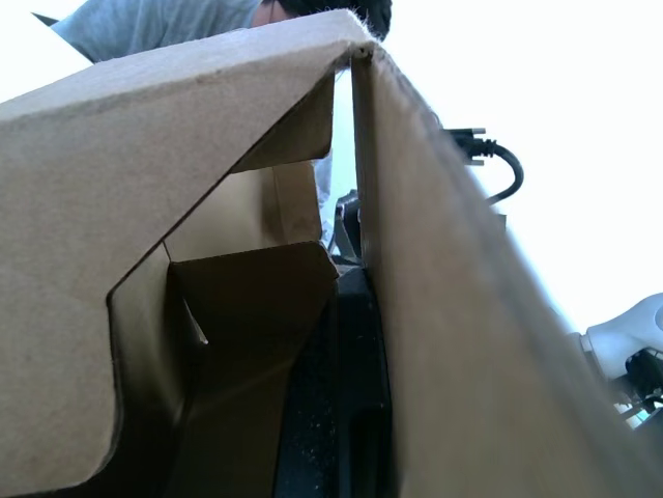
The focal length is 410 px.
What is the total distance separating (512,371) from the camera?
39 millimetres

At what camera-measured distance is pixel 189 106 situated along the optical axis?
0.050 meters

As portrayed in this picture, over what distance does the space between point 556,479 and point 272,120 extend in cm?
4.7

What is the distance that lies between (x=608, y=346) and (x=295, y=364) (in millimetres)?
370

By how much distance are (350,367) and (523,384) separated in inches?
1.13

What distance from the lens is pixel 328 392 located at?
0.198 ft

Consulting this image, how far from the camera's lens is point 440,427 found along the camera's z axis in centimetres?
5.4

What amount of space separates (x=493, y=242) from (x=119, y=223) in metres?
0.044

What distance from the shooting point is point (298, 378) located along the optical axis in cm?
6.3

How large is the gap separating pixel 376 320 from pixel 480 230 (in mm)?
30

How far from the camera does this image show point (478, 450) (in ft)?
0.148

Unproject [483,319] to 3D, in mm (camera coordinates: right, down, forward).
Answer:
(16, 7, 43)

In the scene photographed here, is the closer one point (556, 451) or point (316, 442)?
point (556, 451)

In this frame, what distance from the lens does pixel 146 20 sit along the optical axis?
77.1 cm

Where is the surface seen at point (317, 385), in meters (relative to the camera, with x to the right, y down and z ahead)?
(-0.002, 0.021, 0.061)

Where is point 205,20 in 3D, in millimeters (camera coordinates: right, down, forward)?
(-246, -446, 791)

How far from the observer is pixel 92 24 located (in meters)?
0.798

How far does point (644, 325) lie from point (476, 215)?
0.380 metres

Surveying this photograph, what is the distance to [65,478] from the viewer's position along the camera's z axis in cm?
5.1
